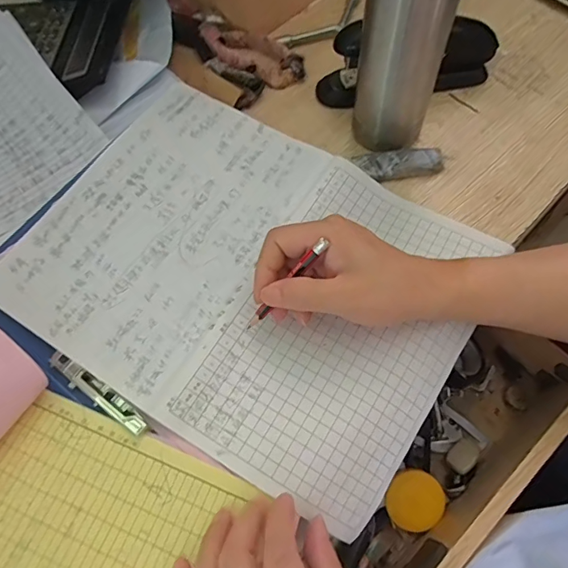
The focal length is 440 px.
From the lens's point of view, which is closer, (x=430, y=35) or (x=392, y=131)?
(x=430, y=35)

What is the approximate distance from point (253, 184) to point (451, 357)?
0.216m

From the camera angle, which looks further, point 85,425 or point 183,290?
point 183,290

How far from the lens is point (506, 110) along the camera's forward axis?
43.3 centimetres

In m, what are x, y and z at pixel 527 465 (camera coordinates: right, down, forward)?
(0.192, 0.144, 0.343)

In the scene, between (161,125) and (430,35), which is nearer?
(430,35)

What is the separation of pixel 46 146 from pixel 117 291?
6.65 inches

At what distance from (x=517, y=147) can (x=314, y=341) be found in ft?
0.875

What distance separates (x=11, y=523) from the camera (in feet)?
0.915

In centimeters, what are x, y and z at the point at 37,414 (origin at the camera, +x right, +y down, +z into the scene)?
(-17.6, 9.3, 31.3)

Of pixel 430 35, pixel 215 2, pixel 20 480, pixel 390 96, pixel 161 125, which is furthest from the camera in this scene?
pixel 215 2

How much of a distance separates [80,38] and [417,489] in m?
0.529

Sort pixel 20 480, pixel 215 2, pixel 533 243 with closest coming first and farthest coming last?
pixel 20 480 → pixel 215 2 → pixel 533 243

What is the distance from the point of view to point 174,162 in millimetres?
396

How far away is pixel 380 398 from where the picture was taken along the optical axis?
314 millimetres

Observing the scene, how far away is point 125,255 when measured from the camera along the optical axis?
362 millimetres

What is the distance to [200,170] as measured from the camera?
0.394 meters

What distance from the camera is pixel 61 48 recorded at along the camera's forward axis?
1.434ft

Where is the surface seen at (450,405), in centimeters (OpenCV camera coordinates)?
(16.8, 12.3, 44.0)

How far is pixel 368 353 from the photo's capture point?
325mm

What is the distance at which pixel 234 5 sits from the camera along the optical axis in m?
0.468

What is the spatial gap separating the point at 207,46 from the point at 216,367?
0.352 metres

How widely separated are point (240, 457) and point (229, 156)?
0.255 m
